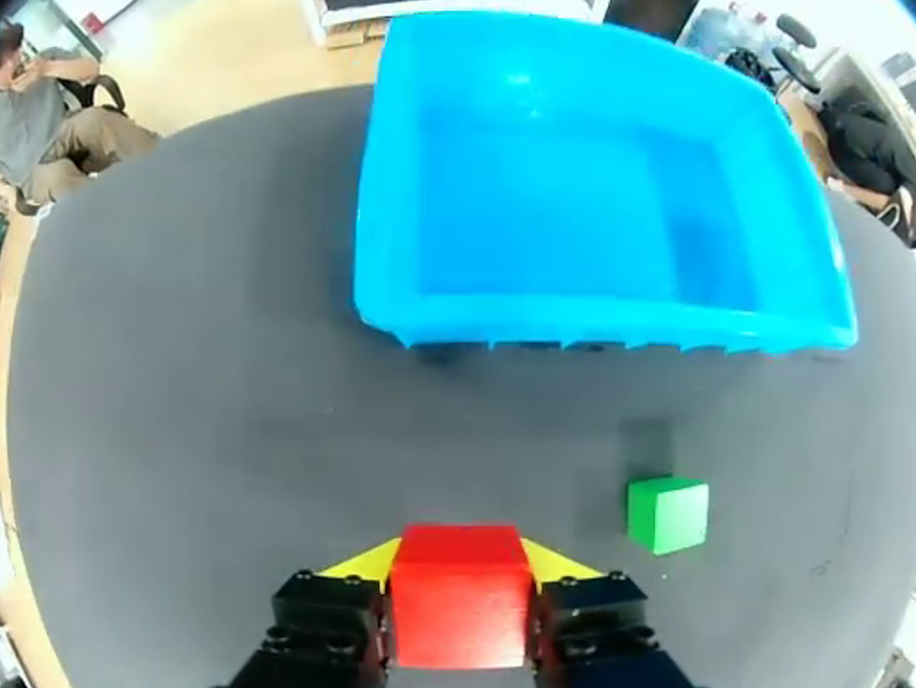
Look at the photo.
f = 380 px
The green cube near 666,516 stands 2.9 centimetres high.
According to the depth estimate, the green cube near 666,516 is 14.2 centimetres from the camera.
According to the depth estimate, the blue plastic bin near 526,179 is 17.2 centimetres from the camera.
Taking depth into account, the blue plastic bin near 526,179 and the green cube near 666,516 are 17.7 centimetres apart.
